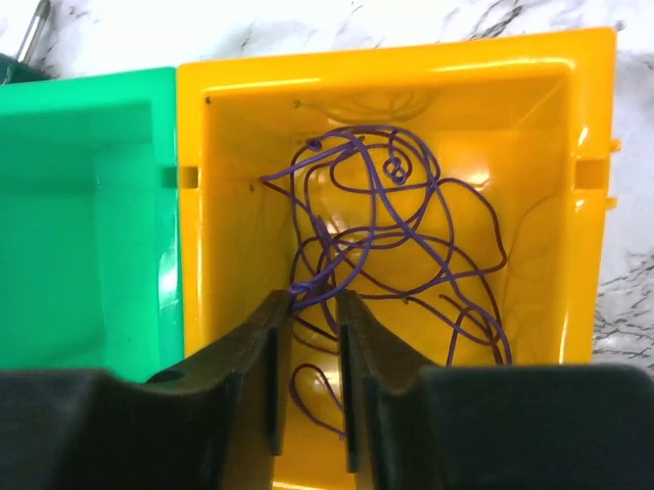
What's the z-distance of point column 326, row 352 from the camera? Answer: about 19.6cm
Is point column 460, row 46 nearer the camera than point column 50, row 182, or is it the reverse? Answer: point column 460, row 46
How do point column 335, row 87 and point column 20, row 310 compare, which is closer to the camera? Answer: point column 335, row 87
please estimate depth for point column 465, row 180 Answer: about 17.4cm
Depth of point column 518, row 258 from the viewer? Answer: about 14.8cm
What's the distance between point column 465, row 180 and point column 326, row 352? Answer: about 10.3cm
